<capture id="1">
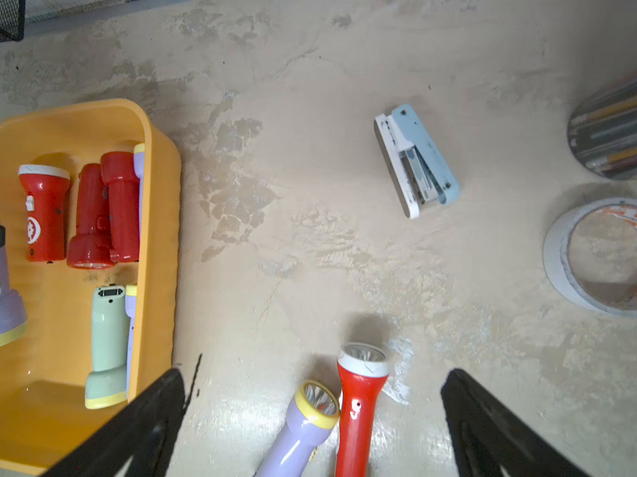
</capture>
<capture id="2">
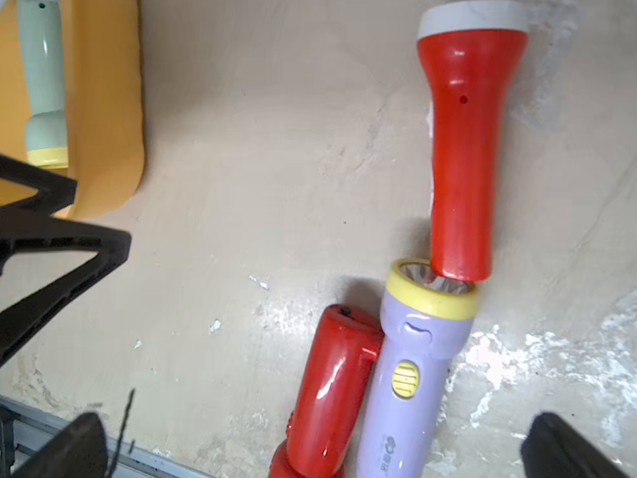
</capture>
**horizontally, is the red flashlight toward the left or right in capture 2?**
right

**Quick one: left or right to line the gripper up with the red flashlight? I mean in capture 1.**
left

